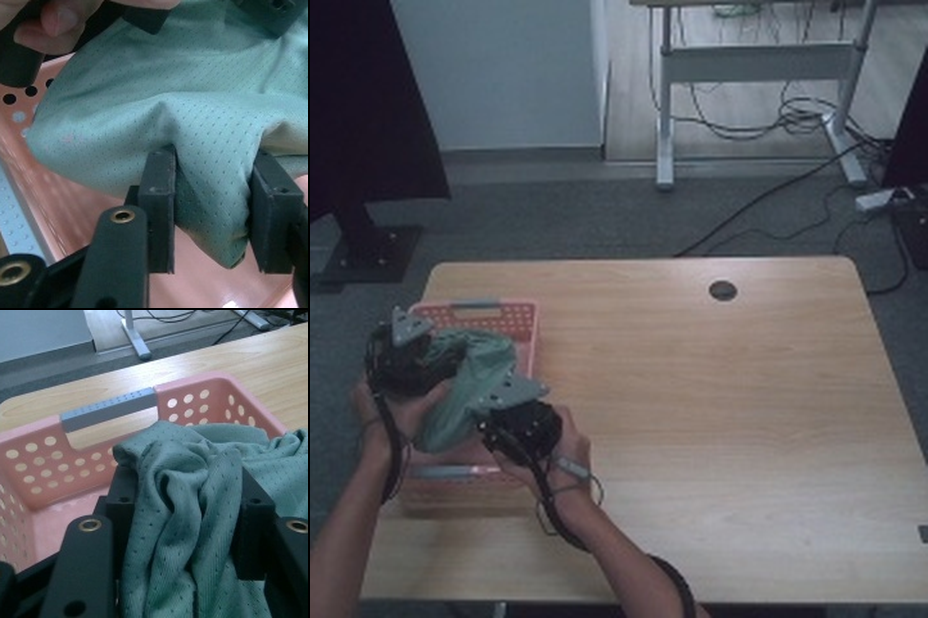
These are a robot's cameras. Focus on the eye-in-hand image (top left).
Relative to pixel (225,18), pixel (179,247) is further back by 5.9 cm.
The garment at (221,113) is at a depth of 8.9 cm.
Looking through the camera, pixel (88,154) is about 10.6 cm away.
Relative to the camera, pixel (102,50) sits at a depth of 12.8 cm.
The straight-line distance between pixel (305,223) and the garment at (221,113) is 4.1 cm.
Pixel (199,273) lies at roughly 18.4 cm from the camera.
Depth-wise, of pixel (305,223) and pixel (11,139), the nearer is pixel (305,223).
Measured point to point, pixel (102,50) and pixel (225,18) are 6.0 cm apart.
